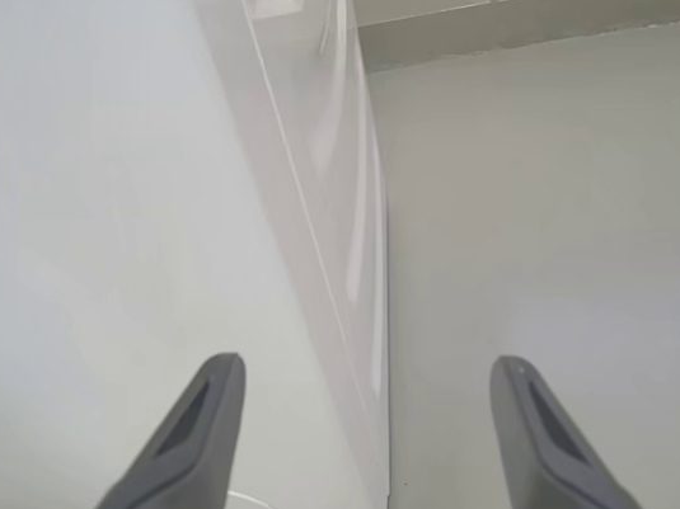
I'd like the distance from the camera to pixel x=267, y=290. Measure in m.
0.224
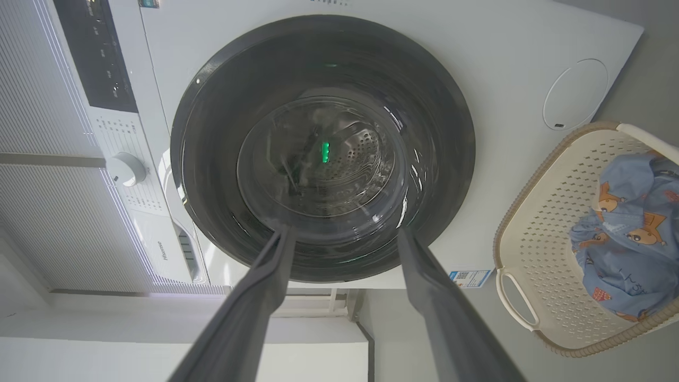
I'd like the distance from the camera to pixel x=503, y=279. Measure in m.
0.437
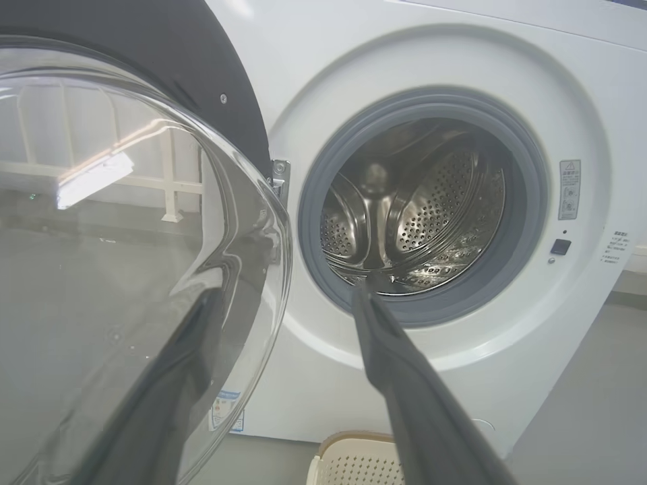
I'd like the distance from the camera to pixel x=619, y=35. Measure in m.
0.346
